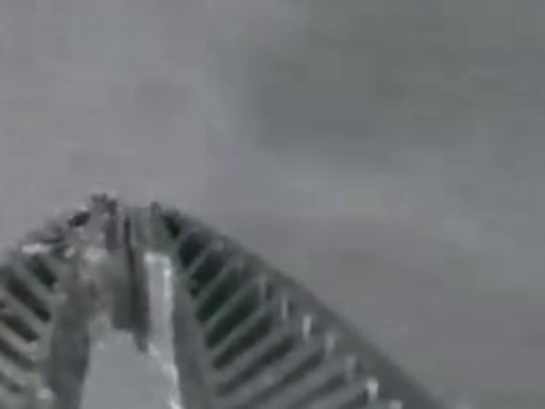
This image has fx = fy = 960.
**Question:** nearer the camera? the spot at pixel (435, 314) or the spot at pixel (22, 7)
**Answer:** The spot at pixel (22, 7)

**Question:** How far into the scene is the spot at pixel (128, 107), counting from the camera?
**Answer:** 13.9 centimetres

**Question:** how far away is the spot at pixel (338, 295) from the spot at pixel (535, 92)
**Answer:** 4.5 centimetres

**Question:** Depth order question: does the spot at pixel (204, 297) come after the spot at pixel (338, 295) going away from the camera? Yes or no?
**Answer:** No

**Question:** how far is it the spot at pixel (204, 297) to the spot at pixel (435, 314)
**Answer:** 6.4 centimetres

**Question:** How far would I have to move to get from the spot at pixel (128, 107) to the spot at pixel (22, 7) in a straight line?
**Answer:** 2.1 centimetres

